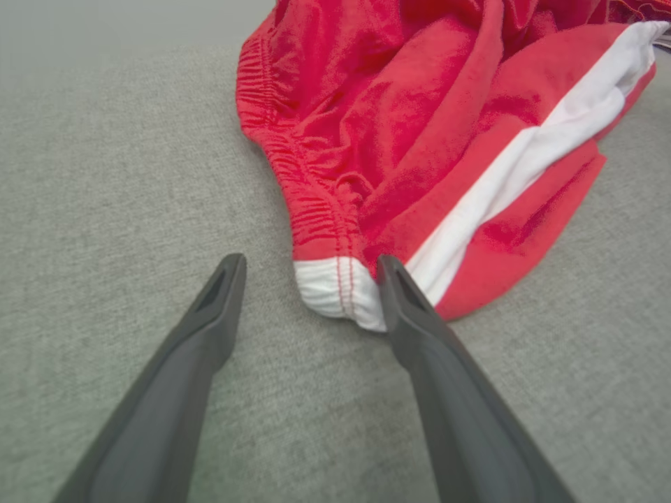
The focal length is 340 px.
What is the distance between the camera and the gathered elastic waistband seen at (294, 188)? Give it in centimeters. 12.1 cm
